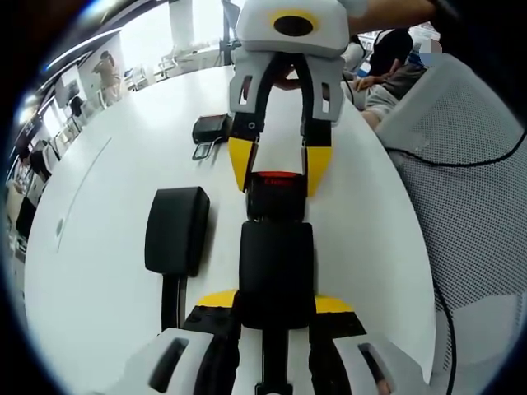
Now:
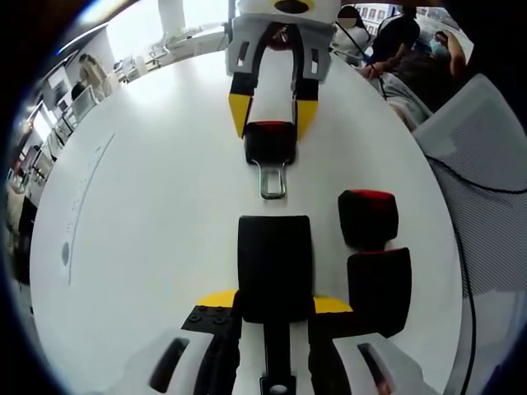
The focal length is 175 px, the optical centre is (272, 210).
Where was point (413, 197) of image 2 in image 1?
[353, 185]
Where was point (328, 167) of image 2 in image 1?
hidden
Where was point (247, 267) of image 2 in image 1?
moved
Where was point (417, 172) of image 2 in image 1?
[366, 163]
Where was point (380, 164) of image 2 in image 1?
hidden
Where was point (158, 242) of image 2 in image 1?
[121, 212]
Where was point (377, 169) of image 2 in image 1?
hidden
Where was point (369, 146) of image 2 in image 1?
hidden
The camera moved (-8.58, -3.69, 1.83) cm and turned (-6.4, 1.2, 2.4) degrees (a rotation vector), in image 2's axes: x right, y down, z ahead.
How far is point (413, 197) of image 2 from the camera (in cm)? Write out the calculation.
Match in image 1: (353, 185)
Lens distortion: too large to triangulate
Depth by eye ≈ 16.2 cm
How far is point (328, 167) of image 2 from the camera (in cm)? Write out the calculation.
Match in image 1: hidden, so can't triangulate
Depth by eye ≈ 17.2 cm
